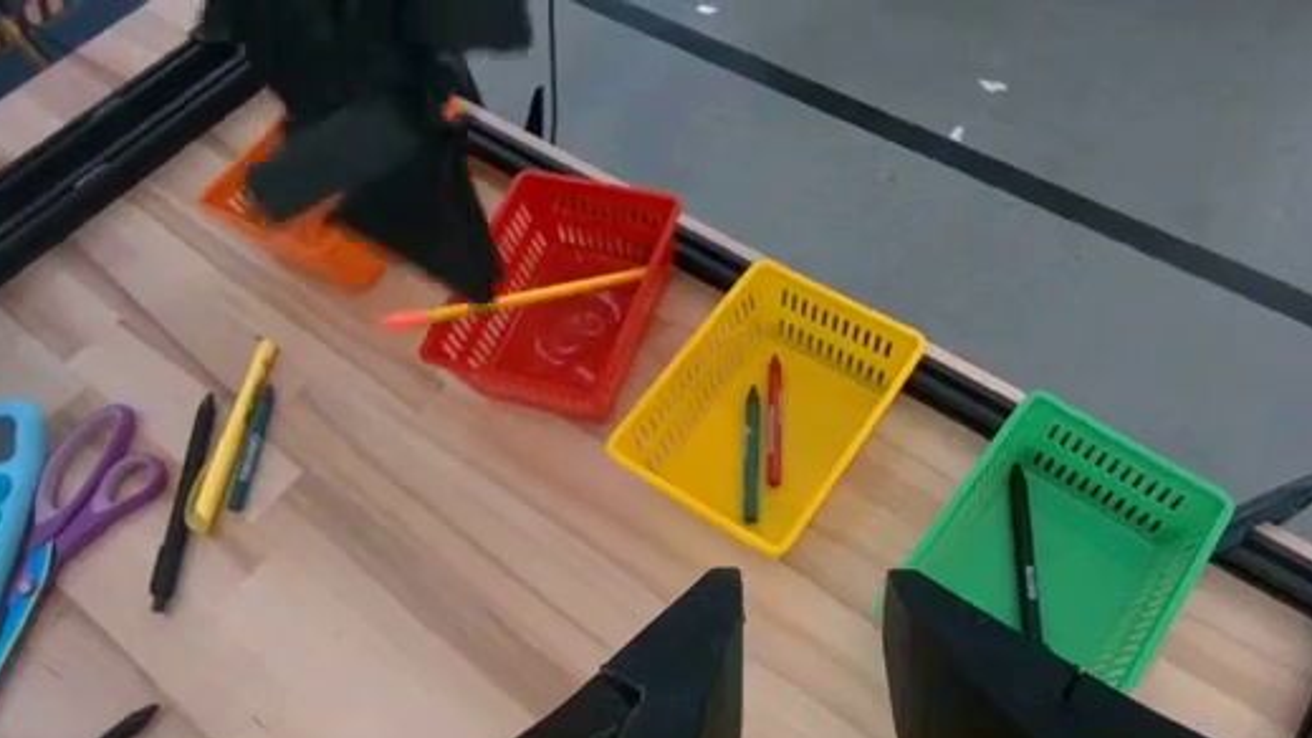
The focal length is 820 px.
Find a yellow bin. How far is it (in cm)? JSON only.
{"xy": [848, 352], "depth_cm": 49.4}
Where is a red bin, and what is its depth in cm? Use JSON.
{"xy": [539, 355], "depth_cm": 53.2}
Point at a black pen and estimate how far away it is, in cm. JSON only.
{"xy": [170, 557], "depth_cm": 47.7}
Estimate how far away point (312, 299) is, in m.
0.571
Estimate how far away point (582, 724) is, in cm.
6.5
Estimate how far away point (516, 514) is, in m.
0.483
